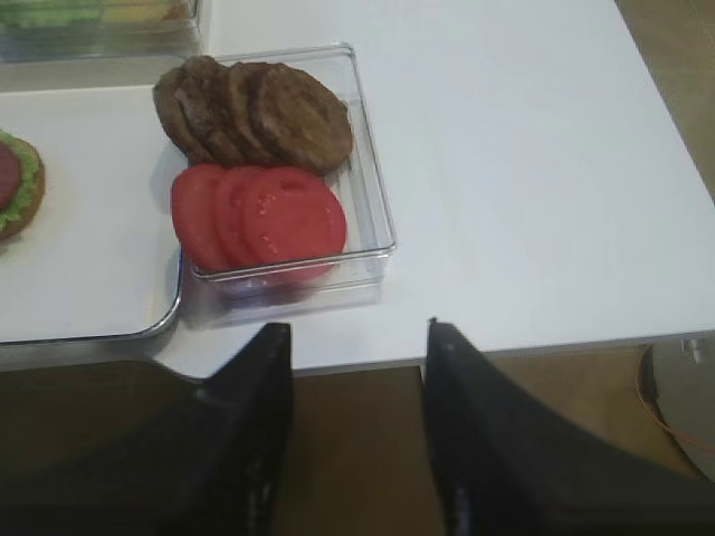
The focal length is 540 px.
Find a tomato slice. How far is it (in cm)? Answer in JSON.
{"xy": [194, 187], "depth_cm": 35.3}
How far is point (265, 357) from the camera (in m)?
0.10
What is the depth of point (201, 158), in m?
0.38
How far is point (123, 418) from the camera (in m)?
1.18
